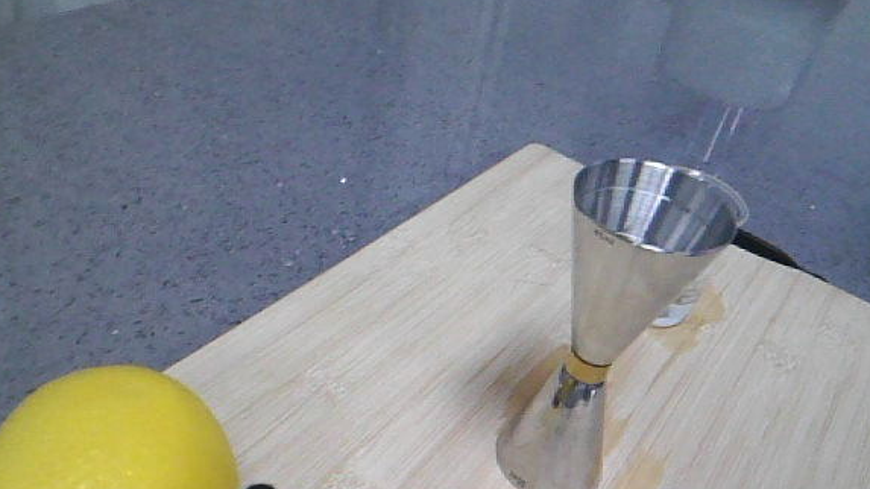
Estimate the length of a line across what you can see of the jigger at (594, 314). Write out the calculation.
Physical size ≈ 12.3 cm
Edges: (506, 475), (676, 167)
Size in pixels = sqrt((676 - 506)^2 + (475 - 167)^2) = 352 px
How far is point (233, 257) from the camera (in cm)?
36.5
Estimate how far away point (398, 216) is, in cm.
41.6
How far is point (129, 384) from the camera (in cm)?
20.1
